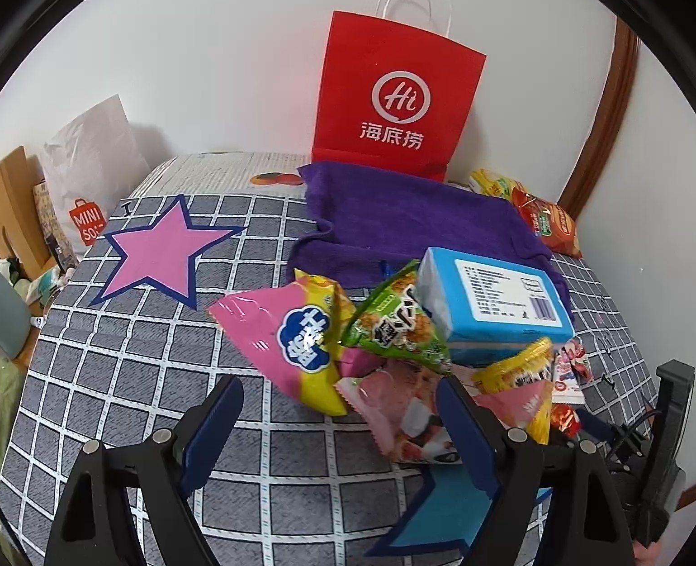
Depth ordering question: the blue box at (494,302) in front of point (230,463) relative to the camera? No
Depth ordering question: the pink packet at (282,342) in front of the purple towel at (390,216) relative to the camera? Yes
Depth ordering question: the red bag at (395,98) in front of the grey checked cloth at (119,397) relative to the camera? No
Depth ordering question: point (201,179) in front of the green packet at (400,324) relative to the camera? No
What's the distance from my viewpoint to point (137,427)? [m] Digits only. 0.13
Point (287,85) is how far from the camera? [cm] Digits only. 39
